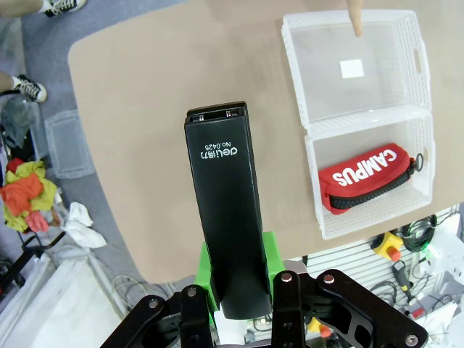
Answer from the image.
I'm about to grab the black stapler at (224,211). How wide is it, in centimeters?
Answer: about 2.7cm
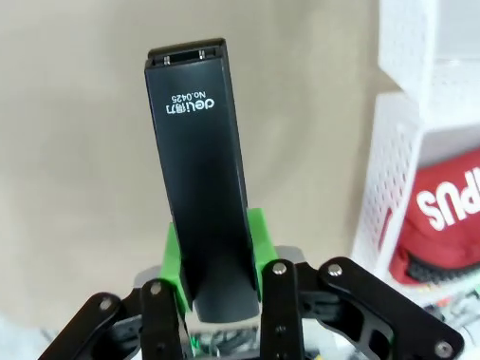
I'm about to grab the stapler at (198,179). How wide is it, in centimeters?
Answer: about 2.7cm
